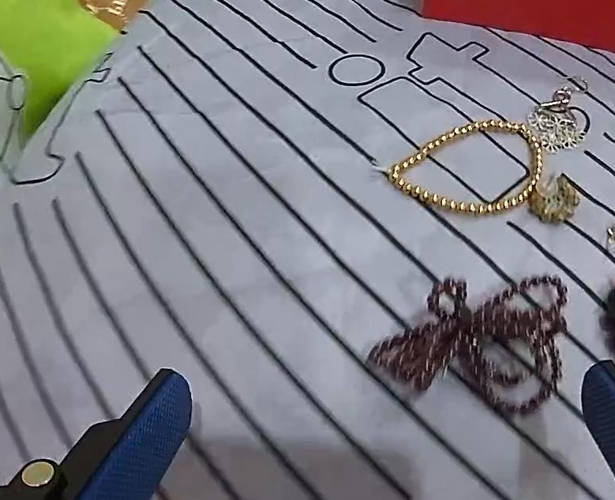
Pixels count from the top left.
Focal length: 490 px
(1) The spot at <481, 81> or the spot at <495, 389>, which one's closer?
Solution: The spot at <495, 389>
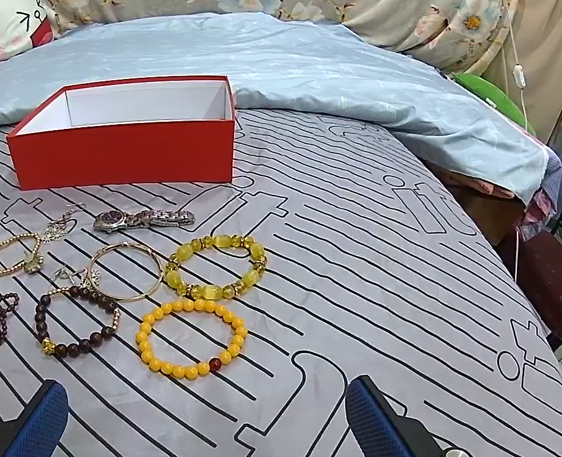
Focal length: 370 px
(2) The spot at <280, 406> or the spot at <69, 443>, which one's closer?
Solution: The spot at <69, 443>
